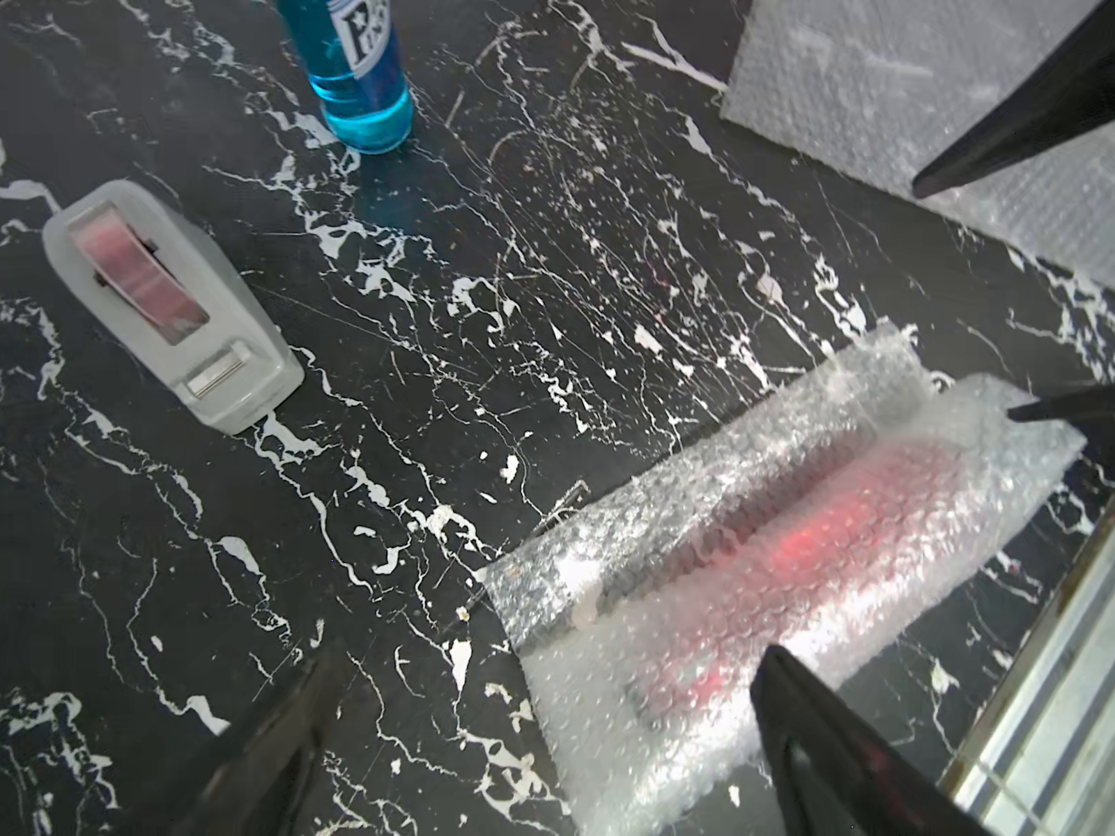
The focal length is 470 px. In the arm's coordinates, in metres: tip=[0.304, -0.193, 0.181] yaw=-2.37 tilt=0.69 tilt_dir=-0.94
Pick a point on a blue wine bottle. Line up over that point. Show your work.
Blue wine bottle: at (345, 36)
Spot straight below the gripper: (515, 574)
Error right in the picture ≈ -0.085 m
Error up in the picture ≈ 0.235 m
Picture right, in the arm's axes = (cos(yaw), sin(yaw)) = (cos(-2.37), sin(-2.37)) = (-0.717, -0.697)
Picture up, in the arm's axes = (-sin(yaw), cos(yaw)) = (0.697, -0.717)
Move = error right × picture right + error up × picture up = -0.085 × (-0.717, -0.697) + 0.235 × (0.697, -0.717) = (0.225, -0.109) m
New position = tip + move = (0.304, -0.193) + (0.225, -0.109) = (0.529, -0.302) m
Distance to move = √(0.225² + (-0.109)²) = 0.250 m
Lined up before moving (within 0.02 m)? 0.250 ≥ 0.02, so no
